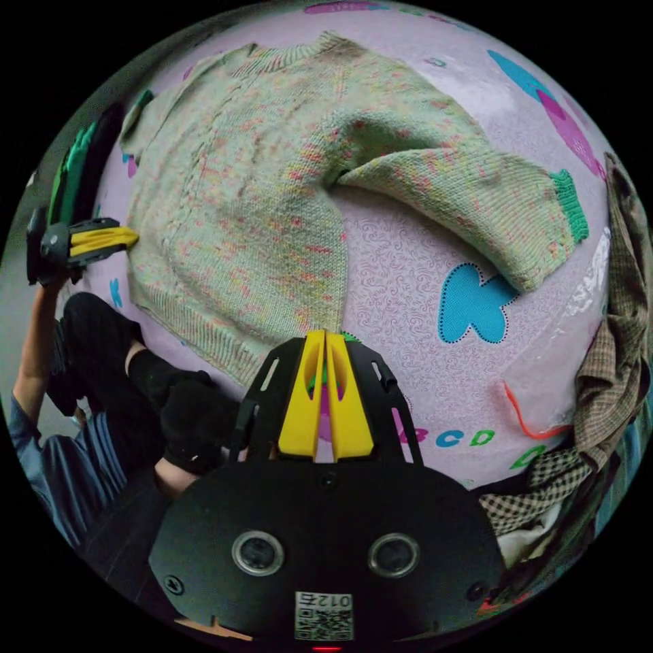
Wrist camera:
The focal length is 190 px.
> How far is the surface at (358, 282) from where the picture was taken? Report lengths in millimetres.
150 millimeters
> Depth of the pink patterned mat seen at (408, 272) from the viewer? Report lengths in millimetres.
137 millimeters
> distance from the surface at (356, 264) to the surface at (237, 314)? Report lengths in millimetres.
120 millimeters
